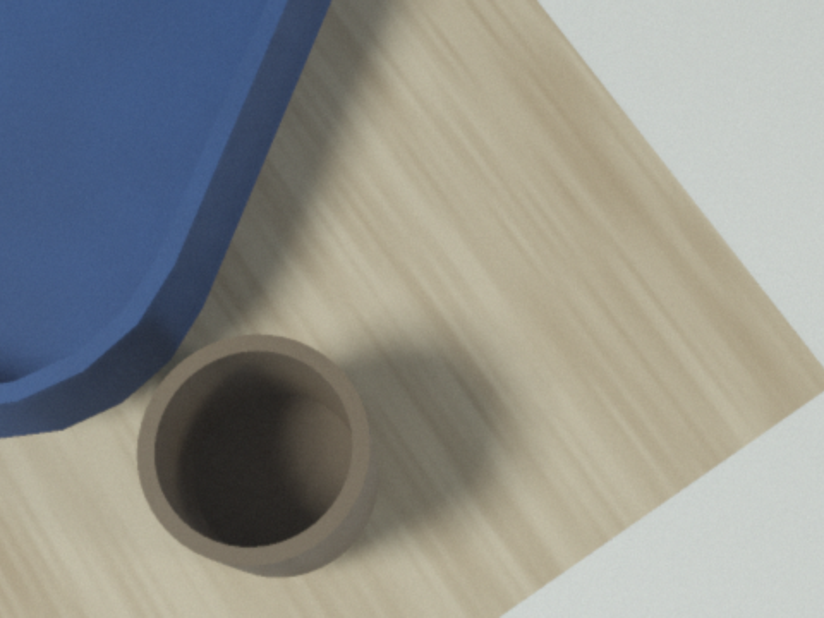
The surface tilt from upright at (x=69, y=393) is 0 deg.
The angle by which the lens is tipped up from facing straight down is 16 deg.
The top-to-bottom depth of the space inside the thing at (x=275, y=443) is 0.037 m.
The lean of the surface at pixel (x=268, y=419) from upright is 90 deg.
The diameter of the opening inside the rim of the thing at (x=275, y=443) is 0.041 m.
